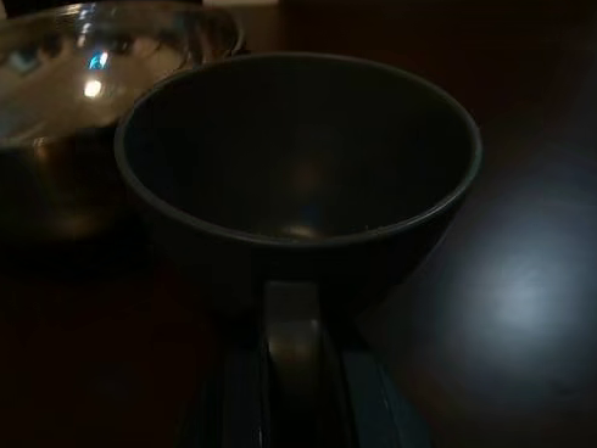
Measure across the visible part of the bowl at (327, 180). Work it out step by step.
Real span ≈ 8.0 cm
Endpoints: (129, 188), (475, 175)
Apparent span = sqrt((475 - 129)^2 + (188 - 175)^2) = 346 px
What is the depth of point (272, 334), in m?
0.096
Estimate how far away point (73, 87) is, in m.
0.284
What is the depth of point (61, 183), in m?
0.180
